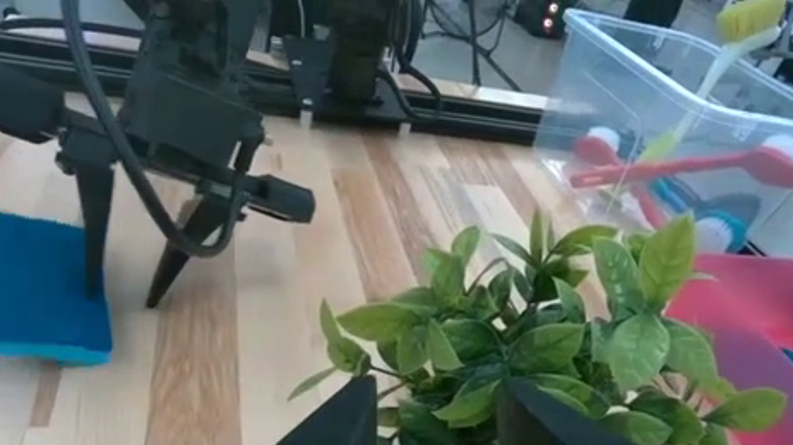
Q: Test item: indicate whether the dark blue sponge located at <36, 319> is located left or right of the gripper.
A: left
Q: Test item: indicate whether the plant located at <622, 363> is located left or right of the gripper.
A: right
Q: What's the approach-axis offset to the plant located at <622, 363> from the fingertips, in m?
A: 0.044
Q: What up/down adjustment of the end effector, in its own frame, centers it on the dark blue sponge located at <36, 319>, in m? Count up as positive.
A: -0.056
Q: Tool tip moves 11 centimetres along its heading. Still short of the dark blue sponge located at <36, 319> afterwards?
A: yes
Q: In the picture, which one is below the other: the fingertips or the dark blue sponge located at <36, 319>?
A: the fingertips
